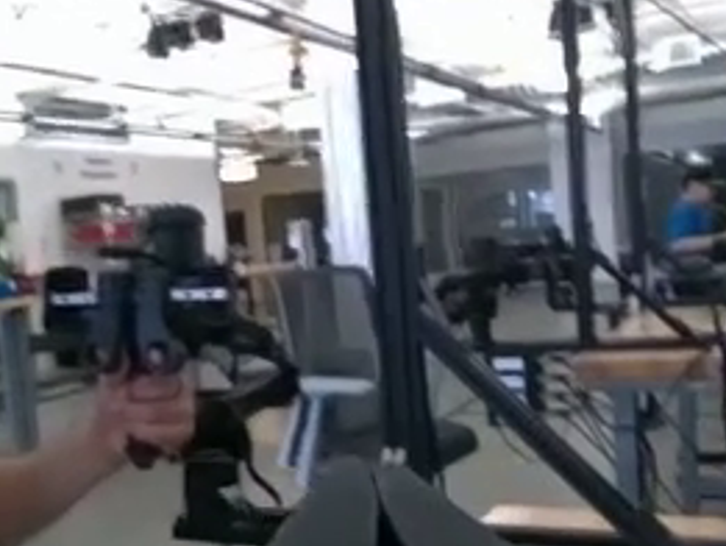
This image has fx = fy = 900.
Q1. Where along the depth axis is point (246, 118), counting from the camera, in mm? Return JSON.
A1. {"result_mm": 5354}

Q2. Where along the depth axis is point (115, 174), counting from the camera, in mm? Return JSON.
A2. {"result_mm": 5240}

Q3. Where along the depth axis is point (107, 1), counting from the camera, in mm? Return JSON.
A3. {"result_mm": 5188}

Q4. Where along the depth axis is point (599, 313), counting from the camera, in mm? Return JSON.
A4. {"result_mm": 2701}

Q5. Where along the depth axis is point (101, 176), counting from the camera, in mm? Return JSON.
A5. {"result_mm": 5217}

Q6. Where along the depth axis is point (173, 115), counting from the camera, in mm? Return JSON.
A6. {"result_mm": 5314}

